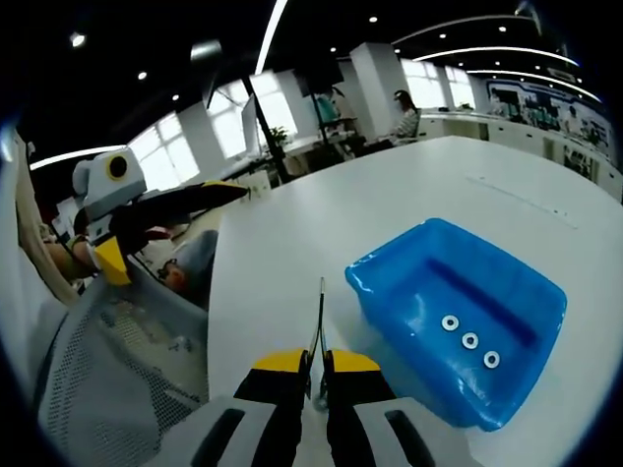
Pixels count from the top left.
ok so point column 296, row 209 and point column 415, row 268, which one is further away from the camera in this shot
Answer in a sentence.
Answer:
Comparing point column 296, row 209 with point column 415, row 268, the object at greater depth is point column 296, row 209.
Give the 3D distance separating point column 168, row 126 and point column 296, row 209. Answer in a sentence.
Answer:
From point column 168, row 126 to point column 296, row 209 it is 173.9 in.
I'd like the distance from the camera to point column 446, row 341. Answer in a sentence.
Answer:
Point column 446, row 341 appears at a camera distance of 5.0 in.
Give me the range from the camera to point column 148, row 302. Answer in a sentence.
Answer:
From the look of it, point column 148, row 302 is 7.3 in from the camera.
